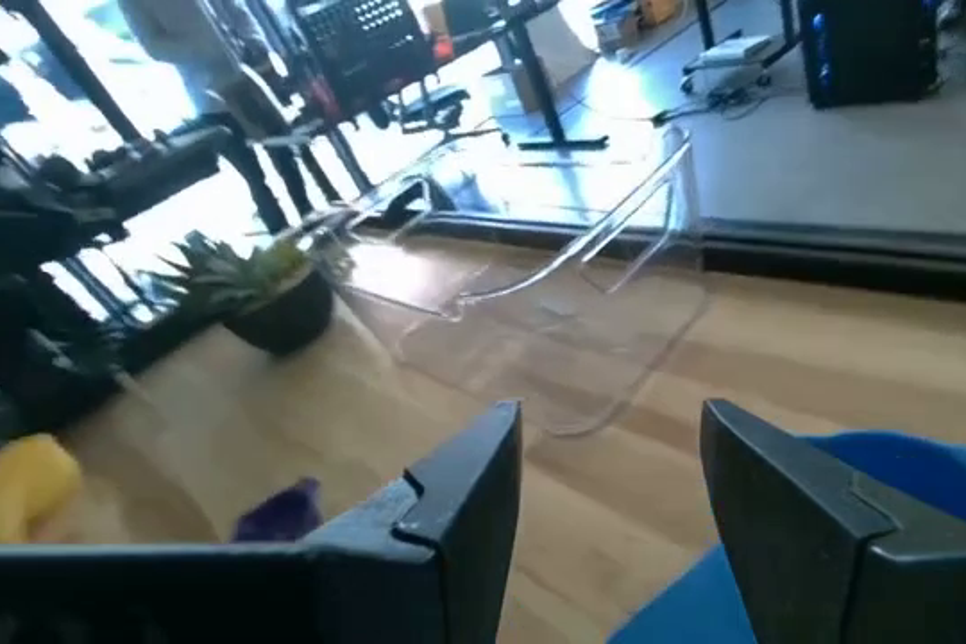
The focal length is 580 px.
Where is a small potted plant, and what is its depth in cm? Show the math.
Position in the image: (263, 288)
Edge pixels: (178, 245), (327, 322)
Apparent size = √((327 − 178)² + (322 − 245)²) = 168 px
Real size ≈ 14.3 cm
Distance = focal length × real size ÷ apparent size = 580 × 14.3 ÷ 168 = 49.4 cm
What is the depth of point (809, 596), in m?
0.070
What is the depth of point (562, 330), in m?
0.412
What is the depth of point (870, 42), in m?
2.435
